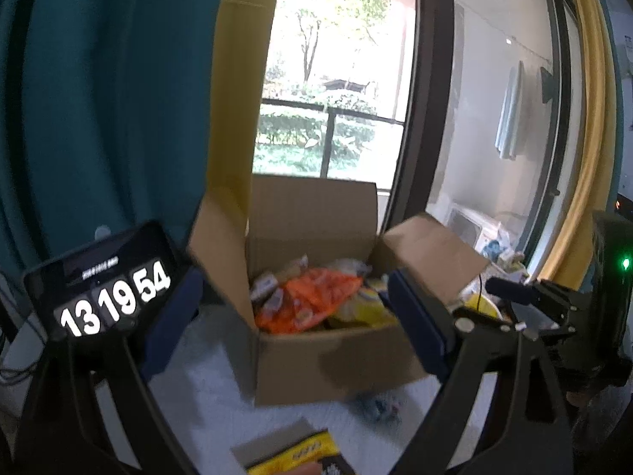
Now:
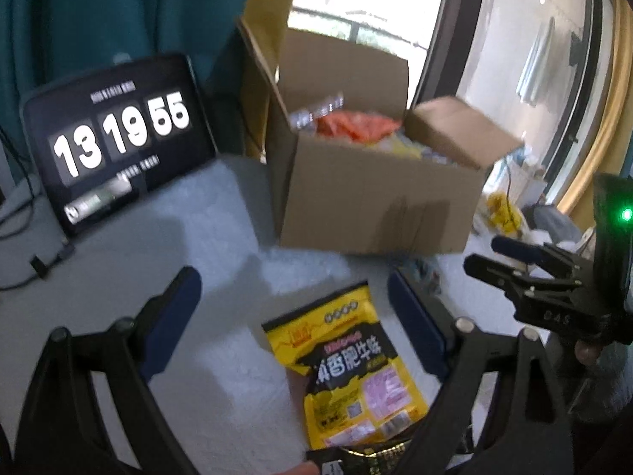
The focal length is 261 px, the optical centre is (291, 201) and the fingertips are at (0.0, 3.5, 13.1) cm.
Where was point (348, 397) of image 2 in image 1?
out of view
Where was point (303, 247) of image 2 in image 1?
[275, 404]
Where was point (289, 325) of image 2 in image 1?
[265, 464]
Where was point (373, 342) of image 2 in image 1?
[333, 469]
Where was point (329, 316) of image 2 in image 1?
[297, 454]
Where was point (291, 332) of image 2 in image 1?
[266, 469]
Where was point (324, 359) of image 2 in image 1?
out of view
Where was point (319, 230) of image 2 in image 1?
[286, 394]
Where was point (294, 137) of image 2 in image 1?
[255, 338]
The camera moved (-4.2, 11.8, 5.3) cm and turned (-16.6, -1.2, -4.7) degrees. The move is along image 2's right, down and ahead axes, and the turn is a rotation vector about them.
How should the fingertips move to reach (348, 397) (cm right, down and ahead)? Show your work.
Same point in image 1: out of view, so can't triangulate
Estimated depth ≈ 15.7 cm
Right of the camera ≈ 4.4 cm
Down from the camera ≈ 15.2 cm
From the fingertips = (right, down, depth) - fingertips = (4.4, 15.2, 15.7) - (0.0, 3.5, 13.1) = (4.4, 11.7, 2.6) cm
Between the fingers? no
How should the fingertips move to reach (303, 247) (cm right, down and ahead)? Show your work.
Same point in image 1: (275, 404)
Lens distortion: too large to triangulate
Estimated depth ≈ 25.1 cm
Right of the camera = (x - centre x) · depth / focal length = (303 - 291) · 25.1 / 261 = 1.2 cm
Down from the camera = (y - centre y) · depth / focal length = (247 - 201) · 25.1 / 261 = 4.4 cm
From the fingertips = (right, down, depth) - fingertips = (1.2, 4.4, 25.1) - (0.0, 3.5, 13.1) = (1.2, 0.9, 12.0) cm
Between the fingers? no
